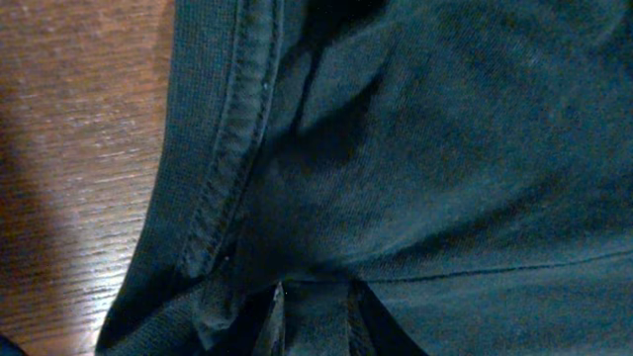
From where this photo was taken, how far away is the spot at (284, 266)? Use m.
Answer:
0.093m
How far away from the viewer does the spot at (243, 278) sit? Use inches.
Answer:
3.7in
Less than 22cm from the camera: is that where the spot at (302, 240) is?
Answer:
Yep
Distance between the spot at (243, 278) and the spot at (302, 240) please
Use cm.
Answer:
2.1cm
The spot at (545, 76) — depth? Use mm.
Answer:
87mm
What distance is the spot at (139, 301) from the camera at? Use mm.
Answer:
94mm
